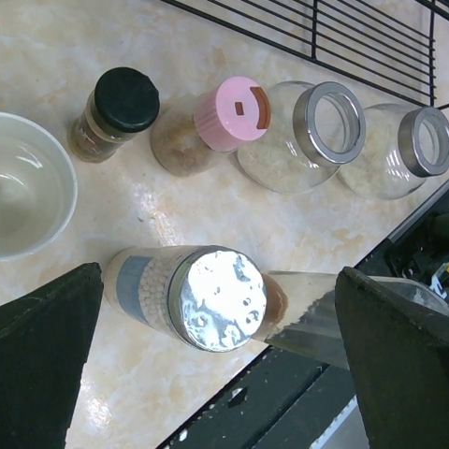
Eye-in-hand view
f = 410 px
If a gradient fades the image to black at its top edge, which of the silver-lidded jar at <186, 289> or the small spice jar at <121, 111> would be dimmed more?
the small spice jar

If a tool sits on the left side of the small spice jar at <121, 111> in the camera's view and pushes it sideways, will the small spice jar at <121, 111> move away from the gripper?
no

